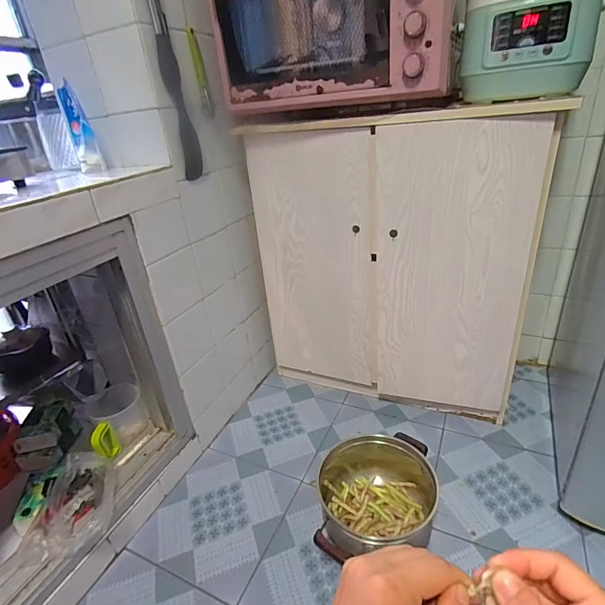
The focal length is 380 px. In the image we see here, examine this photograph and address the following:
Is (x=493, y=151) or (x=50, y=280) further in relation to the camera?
(x=493, y=151)

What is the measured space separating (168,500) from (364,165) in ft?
3.060

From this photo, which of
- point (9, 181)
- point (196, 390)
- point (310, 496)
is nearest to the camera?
point (9, 181)

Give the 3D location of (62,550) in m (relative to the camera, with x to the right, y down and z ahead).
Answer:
(-0.461, 0.476, 0.733)

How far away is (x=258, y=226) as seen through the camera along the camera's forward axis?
1087 millimetres

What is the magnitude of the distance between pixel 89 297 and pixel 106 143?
39.7cm

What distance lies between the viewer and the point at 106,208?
0.729 meters

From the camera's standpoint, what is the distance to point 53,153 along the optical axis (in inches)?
39.25

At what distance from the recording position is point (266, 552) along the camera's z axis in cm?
81.4

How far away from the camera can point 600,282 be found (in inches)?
30.98

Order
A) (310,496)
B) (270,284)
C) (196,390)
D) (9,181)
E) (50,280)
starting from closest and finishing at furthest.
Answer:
1. (50,280)
2. (9,181)
3. (310,496)
4. (196,390)
5. (270,284)

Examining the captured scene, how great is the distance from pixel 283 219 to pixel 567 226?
0.788 m

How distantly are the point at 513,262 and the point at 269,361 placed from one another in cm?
80.8

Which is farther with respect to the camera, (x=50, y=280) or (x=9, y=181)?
(x=9, y=181)

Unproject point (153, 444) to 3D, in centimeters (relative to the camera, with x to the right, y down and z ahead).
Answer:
(-37.5, 35.9, 96.4)

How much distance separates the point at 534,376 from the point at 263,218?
96.9 centimetres

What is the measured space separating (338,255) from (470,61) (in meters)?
0.494

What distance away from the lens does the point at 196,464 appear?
102.8cm

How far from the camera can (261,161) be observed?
0.974m

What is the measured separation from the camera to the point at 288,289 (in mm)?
1129

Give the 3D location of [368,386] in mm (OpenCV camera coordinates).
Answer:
(203, 258, 1175)

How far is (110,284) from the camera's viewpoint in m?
0.815

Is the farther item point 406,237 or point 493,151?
point 406,237
